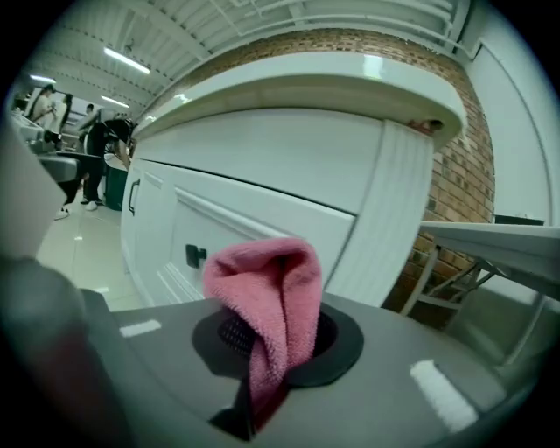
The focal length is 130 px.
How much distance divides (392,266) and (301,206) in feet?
0.291

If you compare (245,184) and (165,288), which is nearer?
(245,184)

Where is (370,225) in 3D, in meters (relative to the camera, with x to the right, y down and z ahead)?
(0.068, 0.002, 0.090)

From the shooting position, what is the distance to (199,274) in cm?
16.8

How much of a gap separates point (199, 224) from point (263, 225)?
0.104 meters

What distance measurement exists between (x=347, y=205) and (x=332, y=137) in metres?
0.061

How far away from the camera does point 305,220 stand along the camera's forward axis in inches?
4.23

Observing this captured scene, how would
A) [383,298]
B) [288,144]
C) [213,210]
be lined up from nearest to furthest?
[383,298], [288,144], [213,210]

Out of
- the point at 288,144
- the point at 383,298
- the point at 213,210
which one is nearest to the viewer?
the point at 383,298

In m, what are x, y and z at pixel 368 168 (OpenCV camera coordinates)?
(0.069, -0.043, 0.090)

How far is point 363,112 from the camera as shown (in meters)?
0.086

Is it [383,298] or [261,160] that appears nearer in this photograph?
[383,298]

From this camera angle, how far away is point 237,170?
5.41 inches

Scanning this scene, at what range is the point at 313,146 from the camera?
10.7 centimetres

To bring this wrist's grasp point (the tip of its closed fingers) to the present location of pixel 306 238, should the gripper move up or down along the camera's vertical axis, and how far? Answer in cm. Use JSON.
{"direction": "up", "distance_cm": 4.0}

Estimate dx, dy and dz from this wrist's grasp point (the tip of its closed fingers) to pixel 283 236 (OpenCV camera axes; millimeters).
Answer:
(9, -40, 7)

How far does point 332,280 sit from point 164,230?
28.5 cm

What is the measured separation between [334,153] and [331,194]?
0.036 metres

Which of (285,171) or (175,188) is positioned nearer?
(285,171)

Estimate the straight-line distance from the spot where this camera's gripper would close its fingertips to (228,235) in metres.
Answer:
0.075

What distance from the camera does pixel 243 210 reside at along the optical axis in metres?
0.129

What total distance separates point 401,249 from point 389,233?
1.7cm

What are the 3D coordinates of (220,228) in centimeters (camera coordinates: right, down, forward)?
(-7.2, 0.8, 14.8)

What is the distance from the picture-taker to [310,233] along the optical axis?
0.348 feet

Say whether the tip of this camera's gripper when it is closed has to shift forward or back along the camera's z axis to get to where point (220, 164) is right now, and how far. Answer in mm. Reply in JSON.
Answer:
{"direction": "forward", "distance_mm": 41}

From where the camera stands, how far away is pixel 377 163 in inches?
3.42

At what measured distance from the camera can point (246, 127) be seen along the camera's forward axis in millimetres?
135
